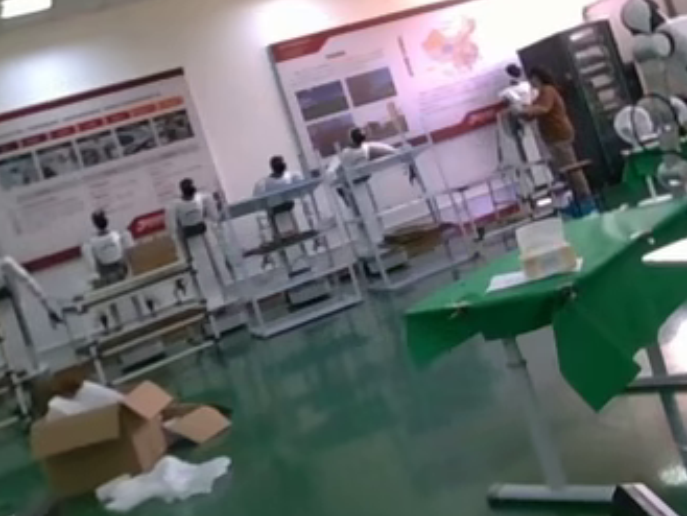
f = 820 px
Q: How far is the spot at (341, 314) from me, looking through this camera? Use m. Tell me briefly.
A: The estimated depth of the spot at (341, 314) from the camera is 7.54 m.
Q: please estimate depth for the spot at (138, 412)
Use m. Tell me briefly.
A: In this image, the depth of the spot at (138, 412) is roughly 4.36 m.
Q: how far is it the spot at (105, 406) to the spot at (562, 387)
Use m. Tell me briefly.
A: A string stretched from the spot at (105, 406) to the spot at (562, 387) would measure 2.30 m.
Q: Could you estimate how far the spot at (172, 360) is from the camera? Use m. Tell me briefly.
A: From the lens, the spot at (172, 360) is about 7.61 m away.
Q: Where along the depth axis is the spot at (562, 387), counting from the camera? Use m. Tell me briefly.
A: From where the picture was taken, the spot at (562, 387) is about 3.70 m away.
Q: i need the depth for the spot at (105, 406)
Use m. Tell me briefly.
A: Seen from the camera, the spot at (105, 406) lies at a depth of 4.33 m.
